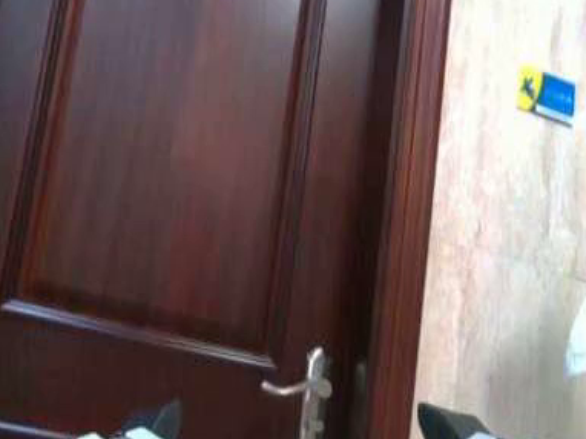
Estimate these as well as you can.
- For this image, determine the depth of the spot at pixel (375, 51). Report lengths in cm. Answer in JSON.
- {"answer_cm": 94.5}
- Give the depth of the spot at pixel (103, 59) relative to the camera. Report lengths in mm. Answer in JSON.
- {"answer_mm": 822}
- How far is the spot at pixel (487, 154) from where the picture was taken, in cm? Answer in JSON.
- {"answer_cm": 87.8}
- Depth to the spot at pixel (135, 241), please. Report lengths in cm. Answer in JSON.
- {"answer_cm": 80.1}
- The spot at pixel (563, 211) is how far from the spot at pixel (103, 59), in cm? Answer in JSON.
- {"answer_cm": 82.2}
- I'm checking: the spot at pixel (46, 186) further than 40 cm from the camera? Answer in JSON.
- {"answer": true}
